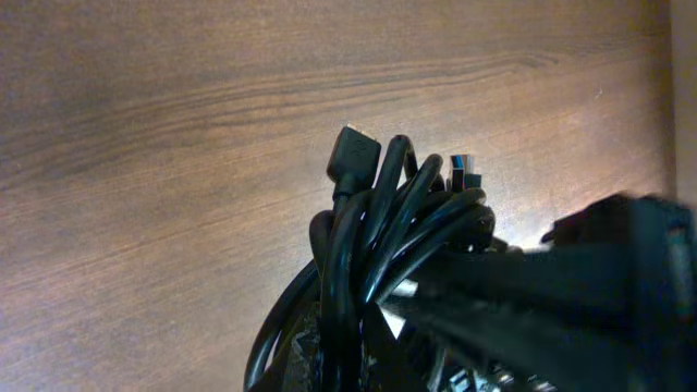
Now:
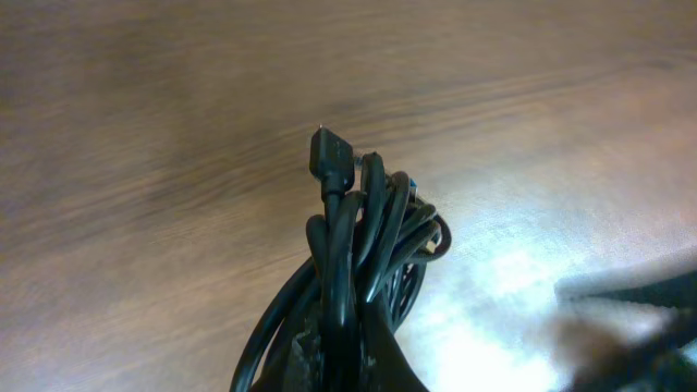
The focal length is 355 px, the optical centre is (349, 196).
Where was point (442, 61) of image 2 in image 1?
[323, 37]
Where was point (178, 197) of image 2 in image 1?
out of view
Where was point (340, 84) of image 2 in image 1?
[204, 50]
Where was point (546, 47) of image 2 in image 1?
[428, 34]
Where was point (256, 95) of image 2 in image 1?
[95, 53]
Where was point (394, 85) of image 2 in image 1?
[269, 57]
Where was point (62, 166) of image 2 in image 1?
out of view
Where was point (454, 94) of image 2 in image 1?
[335, 72]
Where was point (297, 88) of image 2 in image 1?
[150, 51]
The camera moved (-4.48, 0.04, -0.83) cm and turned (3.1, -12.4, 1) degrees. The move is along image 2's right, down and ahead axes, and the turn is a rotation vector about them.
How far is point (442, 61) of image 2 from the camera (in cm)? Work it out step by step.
In image 1: (323, 37)
Lens distortion: small
Without the rotation = (323, 37) rotated by (-3.1, 12.4, -1) degrees = (397, 58)
Parallax in x = 397 - 442 = -45 px
Pixels from centre = 397 - 349 = 48 px
Depth = (focal length * move right - pixels from centre * move ahead) / parallax = (355 * (-4.48) - 48 * (-0.83)) / (-45) = (-1590.4 - (-39.84)) / (-45) = -1550.56 / (-45) = 34.5 cm
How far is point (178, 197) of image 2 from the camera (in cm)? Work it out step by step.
In image 1: out of view, so can't triangulate
Estimated depth ≈ 26.9 cm
